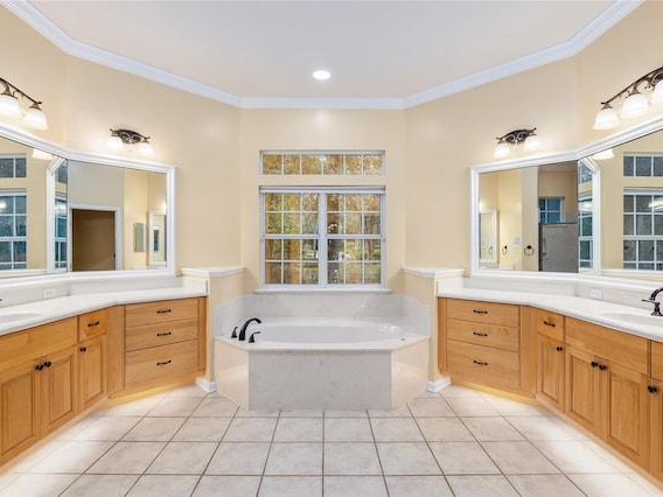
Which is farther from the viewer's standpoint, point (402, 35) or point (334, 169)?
point (334, 169)

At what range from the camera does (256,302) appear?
12.8 ft

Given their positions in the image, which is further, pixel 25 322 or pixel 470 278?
pixel 470 278

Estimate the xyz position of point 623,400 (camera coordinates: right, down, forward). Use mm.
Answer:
(1586, 828, 2001)

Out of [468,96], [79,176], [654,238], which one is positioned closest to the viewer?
[654,238]

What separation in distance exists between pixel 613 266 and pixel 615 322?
2.78ft

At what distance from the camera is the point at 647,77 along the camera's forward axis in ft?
7.82

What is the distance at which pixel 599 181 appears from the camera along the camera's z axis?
2.79m

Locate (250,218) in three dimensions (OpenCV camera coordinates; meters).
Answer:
(-0.88, -0.32, 3.88)

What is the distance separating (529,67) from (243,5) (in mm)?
2434

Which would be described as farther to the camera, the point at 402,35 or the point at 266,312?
the point at 266,312

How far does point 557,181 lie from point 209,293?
3.15 m

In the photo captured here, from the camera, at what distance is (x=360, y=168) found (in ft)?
13.0

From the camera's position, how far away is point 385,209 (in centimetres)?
393

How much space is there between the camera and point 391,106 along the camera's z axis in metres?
3.89

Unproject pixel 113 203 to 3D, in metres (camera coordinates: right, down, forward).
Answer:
(-1.94, -0.40, 3.17)

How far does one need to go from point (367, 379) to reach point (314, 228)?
5.87ft

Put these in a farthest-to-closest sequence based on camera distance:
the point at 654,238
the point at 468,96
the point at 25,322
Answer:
the point at 468,96 → the point at 654,238 → the point at 25,322

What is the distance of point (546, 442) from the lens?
241 centimetres

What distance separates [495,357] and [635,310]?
99cm

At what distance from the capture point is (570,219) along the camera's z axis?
3036mm

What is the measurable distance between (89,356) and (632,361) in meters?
3.33

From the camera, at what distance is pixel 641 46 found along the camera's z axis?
2.44 metres
